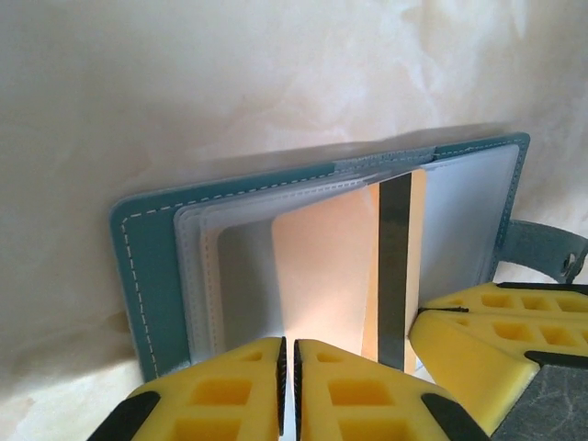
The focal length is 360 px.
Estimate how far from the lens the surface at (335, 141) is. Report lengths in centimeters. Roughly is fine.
10 cm.
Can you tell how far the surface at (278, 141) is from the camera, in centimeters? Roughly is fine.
Roughly 9 cm.
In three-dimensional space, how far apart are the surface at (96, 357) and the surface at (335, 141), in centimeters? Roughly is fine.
It's about 8 cm.
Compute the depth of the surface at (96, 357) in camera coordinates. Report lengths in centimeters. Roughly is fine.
9 cm or so.
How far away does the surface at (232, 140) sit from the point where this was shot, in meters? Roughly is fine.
0.08 m.
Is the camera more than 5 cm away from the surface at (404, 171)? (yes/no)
Yes.
